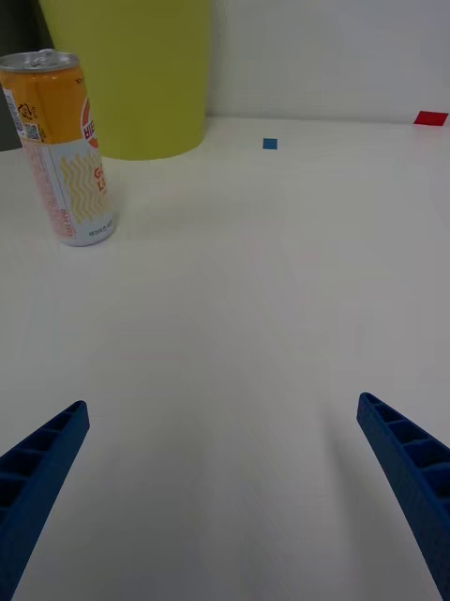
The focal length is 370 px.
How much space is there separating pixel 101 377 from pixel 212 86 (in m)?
0.493

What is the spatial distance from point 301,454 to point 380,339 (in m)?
0.102

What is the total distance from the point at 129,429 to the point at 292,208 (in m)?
0.267

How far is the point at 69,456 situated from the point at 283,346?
14.9 cm

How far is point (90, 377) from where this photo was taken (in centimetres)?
21.9

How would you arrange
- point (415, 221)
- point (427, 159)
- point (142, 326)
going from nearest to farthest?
point (142, 326) < point (415, 221) < point (427, 159)

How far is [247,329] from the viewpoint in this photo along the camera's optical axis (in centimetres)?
25.0

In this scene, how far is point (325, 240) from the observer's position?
32.9 centimetres

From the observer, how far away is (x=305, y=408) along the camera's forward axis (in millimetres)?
207

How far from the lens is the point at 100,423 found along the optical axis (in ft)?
0.651

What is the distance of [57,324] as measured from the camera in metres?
0.250

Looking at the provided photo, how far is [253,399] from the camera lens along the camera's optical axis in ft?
0.692

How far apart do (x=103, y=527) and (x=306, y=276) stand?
21.4 centimetres

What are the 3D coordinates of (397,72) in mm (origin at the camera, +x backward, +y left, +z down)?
(-522, -252, -331)

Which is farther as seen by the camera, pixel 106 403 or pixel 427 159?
pixel 427 159

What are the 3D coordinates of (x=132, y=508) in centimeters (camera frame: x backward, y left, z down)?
(-16.8, 4.1, 9.4)

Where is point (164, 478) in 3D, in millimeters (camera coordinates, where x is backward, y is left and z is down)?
(-178, 28, 85)

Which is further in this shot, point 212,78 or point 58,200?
point 212,78

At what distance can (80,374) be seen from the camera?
221 millimetres

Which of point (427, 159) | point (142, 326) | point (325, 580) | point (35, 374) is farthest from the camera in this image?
point (427, 159)

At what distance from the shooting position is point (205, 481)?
0.582 ft

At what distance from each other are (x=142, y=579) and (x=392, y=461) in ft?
0.369

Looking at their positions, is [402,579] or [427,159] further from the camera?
[427,159]
